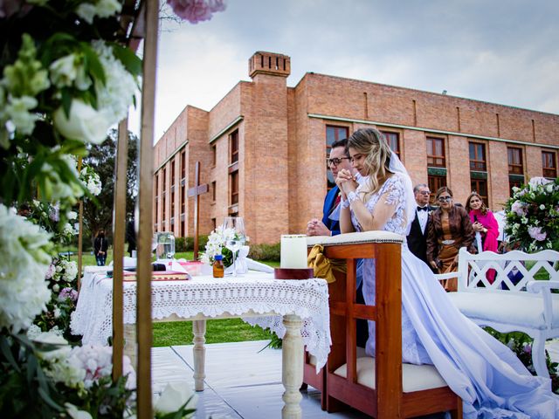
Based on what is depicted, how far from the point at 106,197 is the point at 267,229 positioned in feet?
26.0

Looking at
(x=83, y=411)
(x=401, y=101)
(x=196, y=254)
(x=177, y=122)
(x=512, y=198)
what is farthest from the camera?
(x=177, y=122)

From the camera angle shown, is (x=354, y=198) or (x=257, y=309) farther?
(x=354, y=198)

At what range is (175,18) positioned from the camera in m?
3.78

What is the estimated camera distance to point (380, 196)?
321 cm

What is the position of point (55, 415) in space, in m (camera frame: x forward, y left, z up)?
(0.99, 0.48, -0.45)

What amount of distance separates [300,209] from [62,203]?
20.3 metres

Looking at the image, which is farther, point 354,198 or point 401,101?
point 401,101

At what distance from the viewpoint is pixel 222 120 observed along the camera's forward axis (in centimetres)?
2377

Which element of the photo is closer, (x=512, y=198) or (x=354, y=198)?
(x=354, y=198)

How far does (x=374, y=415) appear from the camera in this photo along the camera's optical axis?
2.55 m

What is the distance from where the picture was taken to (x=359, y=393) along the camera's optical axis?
272cm

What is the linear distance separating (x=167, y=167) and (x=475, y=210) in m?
27.1

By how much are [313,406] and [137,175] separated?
271 centimetres

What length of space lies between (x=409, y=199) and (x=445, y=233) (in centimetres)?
365

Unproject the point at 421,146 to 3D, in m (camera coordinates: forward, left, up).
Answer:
(23.17, -7.17, 3.20)

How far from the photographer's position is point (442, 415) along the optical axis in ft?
9.82

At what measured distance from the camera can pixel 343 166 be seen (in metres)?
4.27

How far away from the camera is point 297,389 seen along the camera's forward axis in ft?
7.81

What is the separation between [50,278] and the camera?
3.93 m

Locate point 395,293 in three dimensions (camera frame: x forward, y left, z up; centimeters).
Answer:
(260, -66, -48)

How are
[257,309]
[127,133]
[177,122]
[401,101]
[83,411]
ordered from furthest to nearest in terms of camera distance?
[177,122] > [401,101] > [257,309] > [127,133] > [83,411]

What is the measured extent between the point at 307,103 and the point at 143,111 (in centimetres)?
2024
